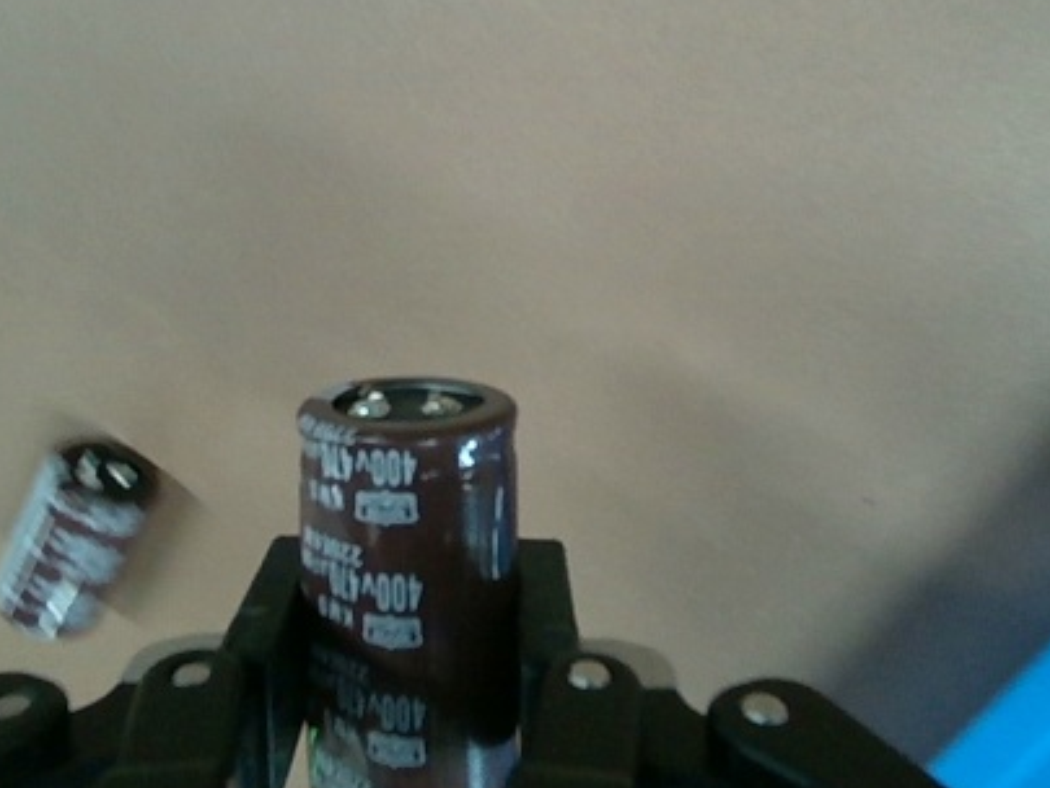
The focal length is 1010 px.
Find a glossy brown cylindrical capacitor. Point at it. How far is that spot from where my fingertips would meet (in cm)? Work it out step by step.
Where the fingertips would meet: pixel (414, 629), depth ≈ 16.4 cm
Glossy brown cylindrical capacitor: pixel (408, 457), depth ≈ 13.2 cm
Ahead = object depth - fingertip depth = 13.2 - 16.4 = -3.2 cm
Right of the fingertips ≈ 0.1 cm
Down from the fingertips ≈ -3.5 cm
Straight-line distance = √(ahead² + right² + down²) = √((-3.2)² + 0.1² + (-3.5)²) = 4.7 cm
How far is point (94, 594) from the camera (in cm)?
26.6
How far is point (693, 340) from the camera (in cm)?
24.1
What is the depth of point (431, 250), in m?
0.251
